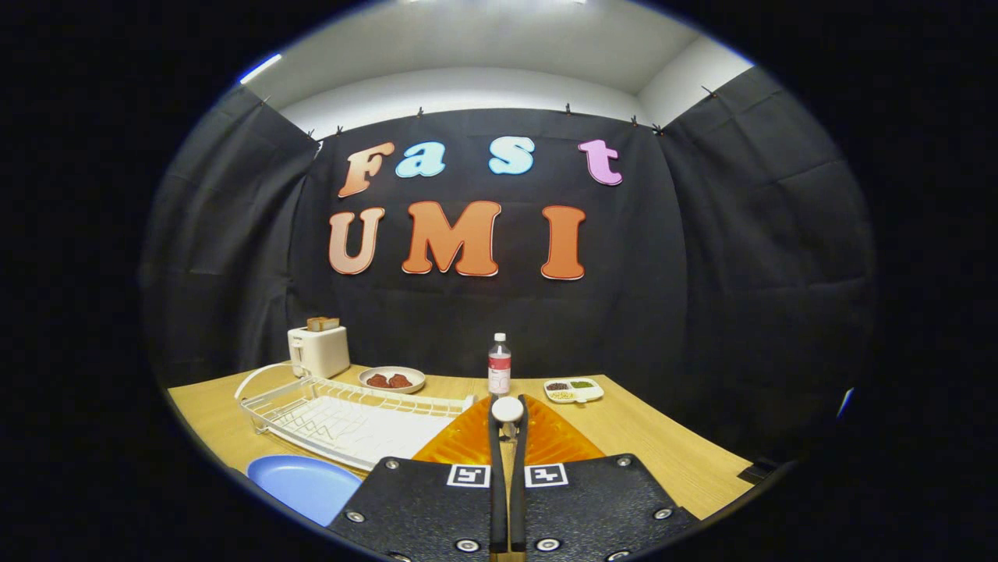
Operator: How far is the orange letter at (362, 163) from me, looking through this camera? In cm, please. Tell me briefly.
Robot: About 91.5 cm.
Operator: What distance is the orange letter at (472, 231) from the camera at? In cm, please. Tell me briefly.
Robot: About 87.7 cm from the camera.
